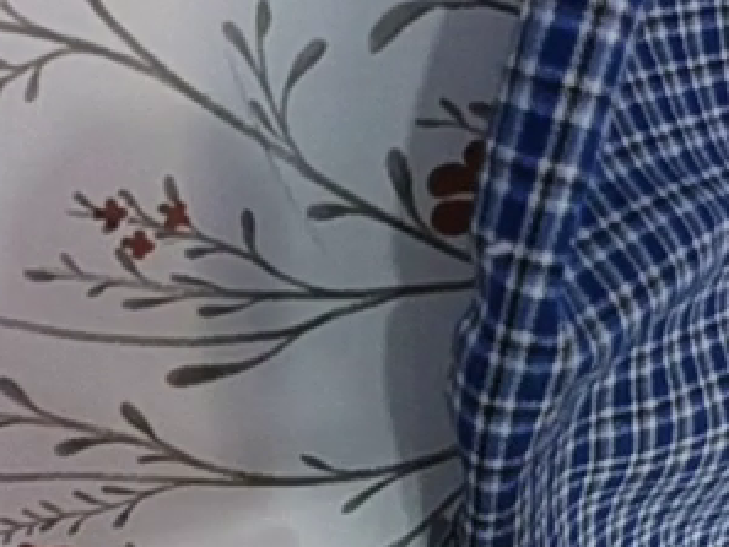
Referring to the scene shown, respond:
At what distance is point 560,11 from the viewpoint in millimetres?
96

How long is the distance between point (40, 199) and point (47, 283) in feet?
0.039

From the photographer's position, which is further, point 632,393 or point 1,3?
point 632,393

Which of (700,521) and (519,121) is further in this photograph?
(700,521)

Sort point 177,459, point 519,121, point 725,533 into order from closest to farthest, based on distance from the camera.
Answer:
point 519,121, point 177,459, point 725,533

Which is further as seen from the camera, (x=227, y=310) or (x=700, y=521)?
(x=700, y=521)

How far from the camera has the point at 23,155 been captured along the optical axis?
109mm

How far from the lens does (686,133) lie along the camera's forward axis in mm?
122

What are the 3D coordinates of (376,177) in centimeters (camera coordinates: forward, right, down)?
(12.0, 0.2, -1.4)

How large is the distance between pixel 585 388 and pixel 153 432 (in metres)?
0.066

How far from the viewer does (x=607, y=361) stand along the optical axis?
0.124 metres

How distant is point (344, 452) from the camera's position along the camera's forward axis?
12.9 cm

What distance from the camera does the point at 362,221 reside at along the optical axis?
12.1 centimetres

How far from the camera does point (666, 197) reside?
0.122 meters

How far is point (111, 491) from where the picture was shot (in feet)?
0.404

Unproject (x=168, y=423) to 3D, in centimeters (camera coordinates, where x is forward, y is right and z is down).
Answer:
(12.2, -3.0, 2.2)

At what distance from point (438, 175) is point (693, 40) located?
46 mm

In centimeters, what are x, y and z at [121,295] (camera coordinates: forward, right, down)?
(11.6, -3.5, 0.3)

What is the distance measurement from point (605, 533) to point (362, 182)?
7.3cm

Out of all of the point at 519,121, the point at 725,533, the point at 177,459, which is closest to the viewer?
the point at 519,121

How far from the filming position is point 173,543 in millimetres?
127
